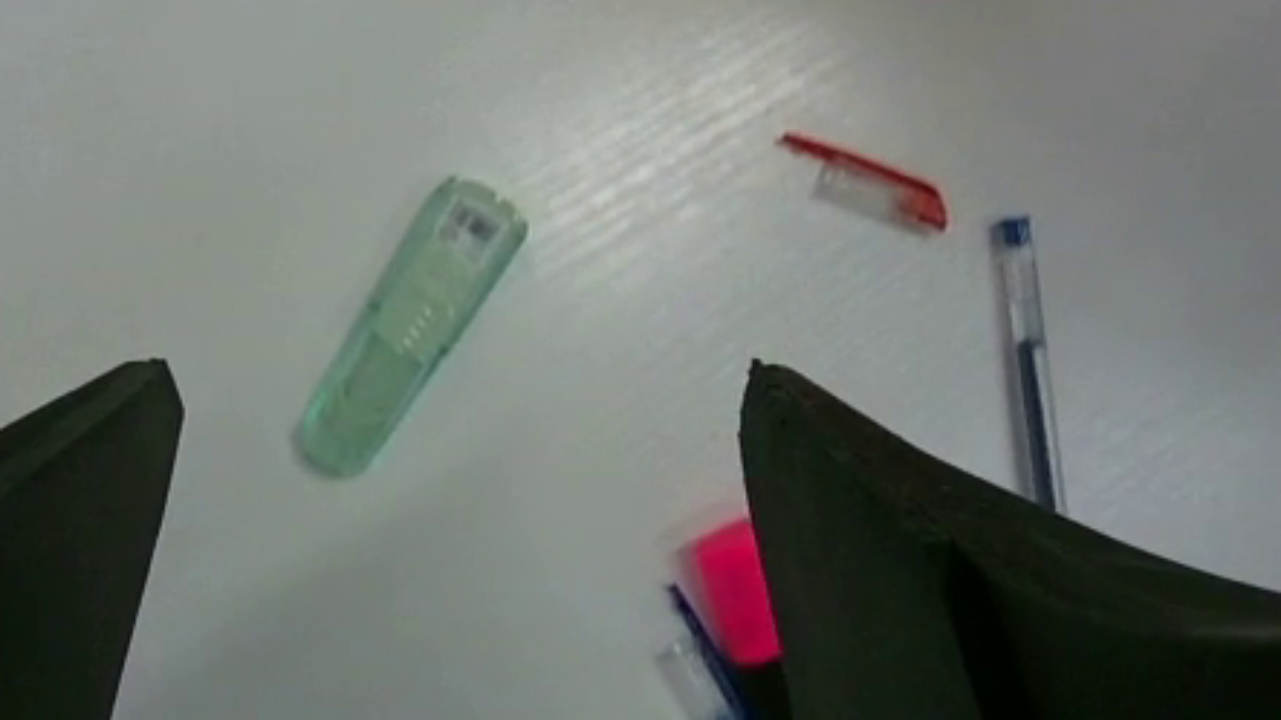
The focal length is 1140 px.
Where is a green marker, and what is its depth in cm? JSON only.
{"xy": [403, 328], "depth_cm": 29.5}
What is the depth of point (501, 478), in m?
0.31
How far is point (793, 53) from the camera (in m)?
0.32
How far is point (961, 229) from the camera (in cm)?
31.9
